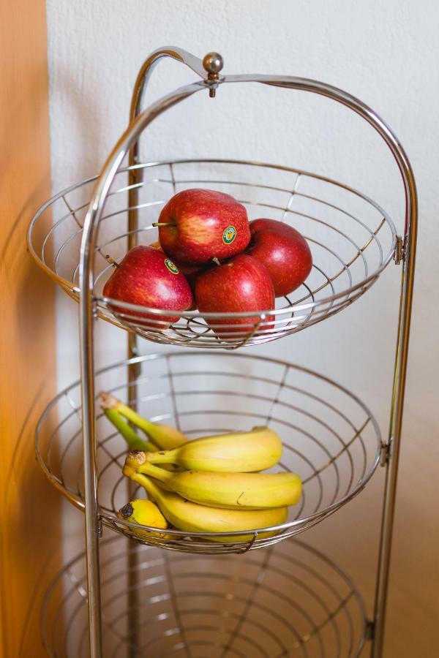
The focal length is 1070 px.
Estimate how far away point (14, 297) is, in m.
0.924
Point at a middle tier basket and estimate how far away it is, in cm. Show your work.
Pixel: (218, 409)
Edges: (36, 432), (379, 438)
Apparent size = sqrt((379 - 36)^2 + (438 - 432)^2) = 343 px
True size: about 34.2 cm
Depth = focal length * true size / apparent size = 1070 * 34.2 / 343 = 106.7 cm
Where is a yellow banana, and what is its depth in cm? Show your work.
Pixel: (223, 485)
Edges: (126, 466), (299, 497)
Apparent size = sqrt((299 - 126)^2 + (497 - 466)^2) = 176 px
True size: about 14.1 cm
Depth = focal length * true size / apparent size = 1070 * 14.1 / 176 = 85.7 cm
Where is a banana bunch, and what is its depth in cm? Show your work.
Pixel: (209, 479)
Edges: (127, 455), (295, 502)
Apparent size = sqrt((295 - 127)^2 + (502 - 455)^2) = 174 px
True size: about 14.2 cm
Depth = focal length * true size / apparent size = 1070 * 14.2 / 174 = 87.3 cm
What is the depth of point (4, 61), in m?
0.854
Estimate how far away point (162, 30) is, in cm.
93.6
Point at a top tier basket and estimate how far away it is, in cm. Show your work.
Pixel: (257, 186)
Edges: (31, 224), (406, 224)
Apparent size = 406 - 31 = 375 px
True size: about 34.1 cm
Depth = focal length * true size / apparent size = 1070 * 34.1 / 375 = 97.3 cm
